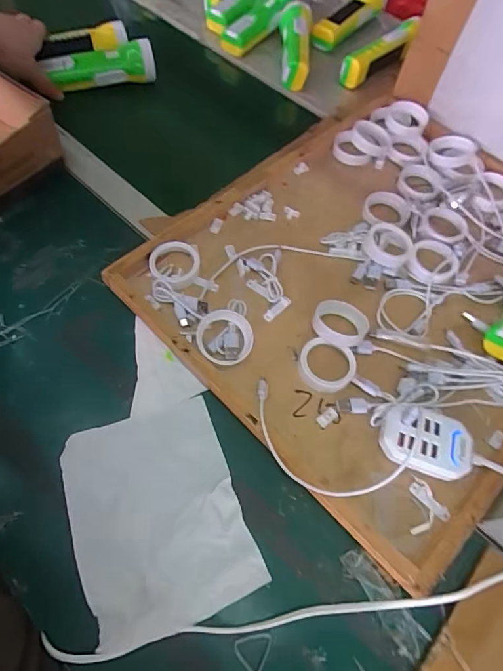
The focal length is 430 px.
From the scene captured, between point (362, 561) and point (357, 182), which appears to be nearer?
point (362, 561)

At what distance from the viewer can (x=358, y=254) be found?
19.35 inches

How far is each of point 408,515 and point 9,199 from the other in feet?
1.709

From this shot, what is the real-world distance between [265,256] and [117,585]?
0.339 metres

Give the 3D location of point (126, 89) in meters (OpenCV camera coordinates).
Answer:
(-0.187, -0.366, 0.623)

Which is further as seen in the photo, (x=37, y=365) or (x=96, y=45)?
(x=96, y=45)

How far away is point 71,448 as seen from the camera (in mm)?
354

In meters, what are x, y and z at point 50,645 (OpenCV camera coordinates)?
(-0.145, 0.223, 0.296)

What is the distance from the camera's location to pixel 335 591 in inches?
13.24

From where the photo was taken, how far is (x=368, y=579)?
0.343 metres

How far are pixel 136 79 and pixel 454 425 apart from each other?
2.016ft

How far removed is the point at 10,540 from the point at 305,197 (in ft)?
1.551

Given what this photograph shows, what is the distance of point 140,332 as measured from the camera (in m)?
0.420

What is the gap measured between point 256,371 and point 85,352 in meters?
0.169

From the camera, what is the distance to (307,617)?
0.319 metres

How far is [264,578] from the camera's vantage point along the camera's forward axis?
33.4cm

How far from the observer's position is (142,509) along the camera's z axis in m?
0.338

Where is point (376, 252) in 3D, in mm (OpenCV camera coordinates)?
(138, -92, 483)

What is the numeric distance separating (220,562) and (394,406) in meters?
0.196

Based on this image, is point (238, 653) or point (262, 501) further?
point (262, 501)

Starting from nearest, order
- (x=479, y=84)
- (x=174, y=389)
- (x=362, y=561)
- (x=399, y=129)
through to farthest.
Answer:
(x=362, y=561)
(x=174, y=389)
(x=479, y=84)
(x=399, y=129)

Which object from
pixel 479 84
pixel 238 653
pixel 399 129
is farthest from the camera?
pixel 399 129

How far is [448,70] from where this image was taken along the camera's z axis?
541mm
